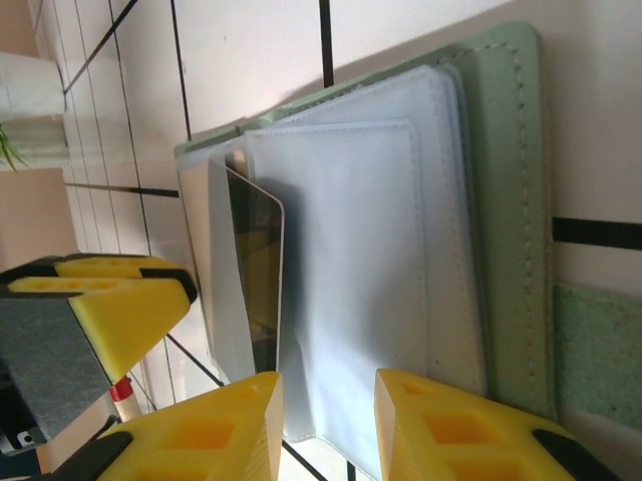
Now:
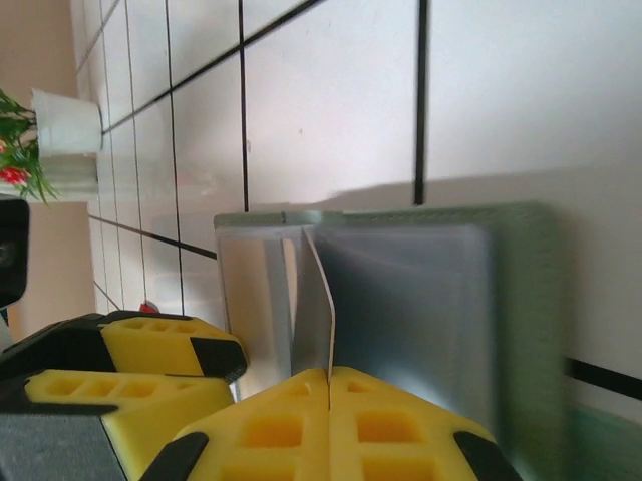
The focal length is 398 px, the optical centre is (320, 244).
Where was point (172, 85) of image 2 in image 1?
[114, 21]
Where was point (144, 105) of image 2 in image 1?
[94, 50]
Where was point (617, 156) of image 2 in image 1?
out of view
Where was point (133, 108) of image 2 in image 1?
[86, 57]
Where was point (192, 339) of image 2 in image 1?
[141, 269]
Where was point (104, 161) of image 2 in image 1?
[70, 123]
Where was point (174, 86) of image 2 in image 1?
[115, 21]
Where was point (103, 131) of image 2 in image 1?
[65, 90]
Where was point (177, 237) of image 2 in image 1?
[137, 185]
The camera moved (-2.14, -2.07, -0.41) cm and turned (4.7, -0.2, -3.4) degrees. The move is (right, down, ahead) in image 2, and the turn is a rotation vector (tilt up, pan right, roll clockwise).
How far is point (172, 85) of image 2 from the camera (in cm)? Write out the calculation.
In image 1: (114, 21)
Lens distortion: small
Corrected for the turn = (114, 21) rotated by (-4.7, 0.2, 3.4) degrees = (136, 51)
Parallax in x = 136 − 172 = -36 px
Pixels from centre = 136 − 320 = -184 px
Depth = (focal length × move right − pixels from centre × move ahead) ÷ parallax = (398 × (-2.14) − (-184) × (-0.41)) ÷ (-36) = (-851.72 − 75.44) ÷ (-36) = -927.16 ÷ (-36) = 25.8 cm
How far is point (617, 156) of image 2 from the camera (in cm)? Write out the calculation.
In image 1: out of view, so can't triangulate
Depth ≈ 7.1 cm
